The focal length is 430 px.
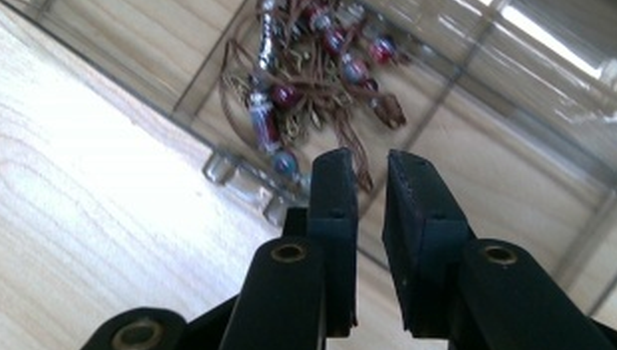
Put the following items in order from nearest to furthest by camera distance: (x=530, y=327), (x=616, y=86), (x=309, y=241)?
(x=530, y=327) → (x=309, y=241) → (x=616, y=86)

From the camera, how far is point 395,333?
160 millimetres

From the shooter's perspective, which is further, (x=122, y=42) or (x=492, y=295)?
(x=122, y=42)

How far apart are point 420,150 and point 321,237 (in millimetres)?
91

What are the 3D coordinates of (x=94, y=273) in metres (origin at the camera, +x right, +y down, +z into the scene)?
(-0.082, 0.038, 0.172)

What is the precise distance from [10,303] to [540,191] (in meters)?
0.207

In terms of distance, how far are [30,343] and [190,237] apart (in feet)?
0.252

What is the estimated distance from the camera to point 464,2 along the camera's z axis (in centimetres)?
15.3

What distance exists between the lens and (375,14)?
157 mm

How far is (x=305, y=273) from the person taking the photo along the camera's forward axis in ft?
0.222

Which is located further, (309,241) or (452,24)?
(452,24)

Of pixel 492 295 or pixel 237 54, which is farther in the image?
pixel 237 54

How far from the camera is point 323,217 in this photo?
0.076 meters

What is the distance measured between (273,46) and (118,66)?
61mm

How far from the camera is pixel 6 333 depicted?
6.94 inches

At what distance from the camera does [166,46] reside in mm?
166

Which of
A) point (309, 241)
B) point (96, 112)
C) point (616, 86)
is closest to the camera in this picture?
point (309, 241)

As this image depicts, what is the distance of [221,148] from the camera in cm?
16.0

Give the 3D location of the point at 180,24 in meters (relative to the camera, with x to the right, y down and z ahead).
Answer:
(-0.048, -0.057, 0.165)

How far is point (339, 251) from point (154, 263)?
0.114m

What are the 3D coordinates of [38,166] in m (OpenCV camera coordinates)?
(-0.104, -0.004, 0.173)

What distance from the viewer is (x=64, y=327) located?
17.4 centimetres
